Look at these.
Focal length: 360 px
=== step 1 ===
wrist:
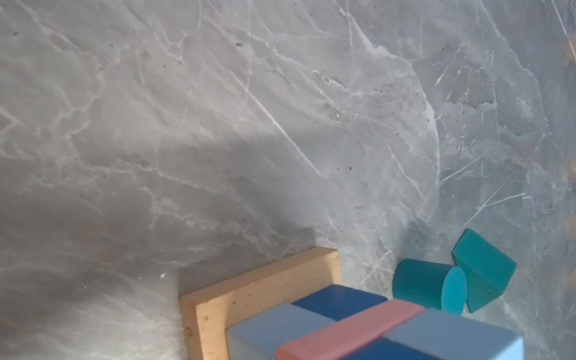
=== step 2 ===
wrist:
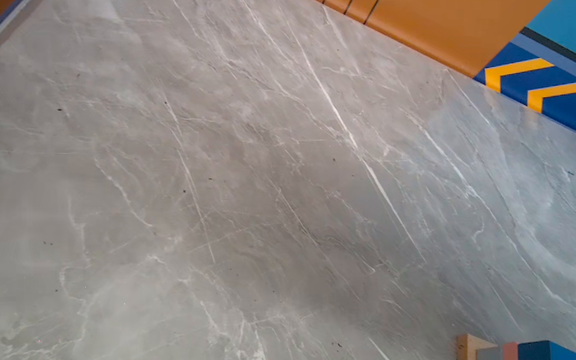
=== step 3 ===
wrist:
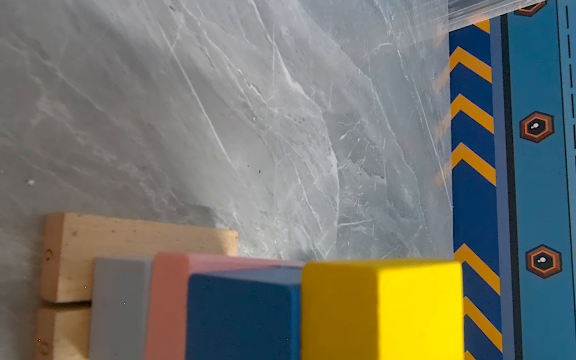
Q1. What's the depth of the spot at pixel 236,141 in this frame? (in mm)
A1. 187 mm.

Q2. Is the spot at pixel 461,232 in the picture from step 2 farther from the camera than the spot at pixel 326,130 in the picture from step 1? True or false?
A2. True.

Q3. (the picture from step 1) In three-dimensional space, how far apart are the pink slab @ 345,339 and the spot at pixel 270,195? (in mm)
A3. 71 mm.

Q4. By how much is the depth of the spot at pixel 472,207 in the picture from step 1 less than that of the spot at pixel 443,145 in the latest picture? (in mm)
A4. 259 mm.

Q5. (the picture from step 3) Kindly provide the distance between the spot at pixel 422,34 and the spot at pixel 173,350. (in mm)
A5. 503 mm.

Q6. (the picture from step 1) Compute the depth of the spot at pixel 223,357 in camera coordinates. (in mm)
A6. 129 mm.

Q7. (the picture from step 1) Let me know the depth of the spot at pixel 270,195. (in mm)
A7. 163 mm.

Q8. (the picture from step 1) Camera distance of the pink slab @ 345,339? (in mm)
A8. 109 mm.

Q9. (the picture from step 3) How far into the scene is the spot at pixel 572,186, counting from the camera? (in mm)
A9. 571 mm.

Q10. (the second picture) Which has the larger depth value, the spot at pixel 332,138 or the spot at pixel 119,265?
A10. The spot at pixel 332,138.

